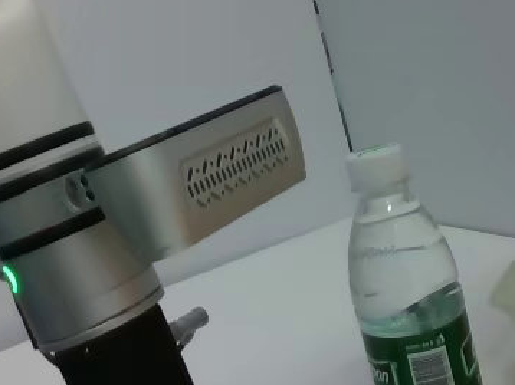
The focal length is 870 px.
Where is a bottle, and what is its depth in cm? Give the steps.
Pixel: (406, 295)
Edge pixels: (358, 321), (462, 298)
Size in pixels = √((462 − 358)² + (321 − 298)²) = 107 px
Actual size ≈ 5.7 cm
Depth = focal length × actual size / size in pixels = 870 × 5.7 / 107 = 46.3 cm
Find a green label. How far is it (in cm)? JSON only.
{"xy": [426, 374], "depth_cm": 46.1}
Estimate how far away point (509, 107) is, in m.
0.785
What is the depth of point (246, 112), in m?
0.381
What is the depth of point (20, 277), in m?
0.368
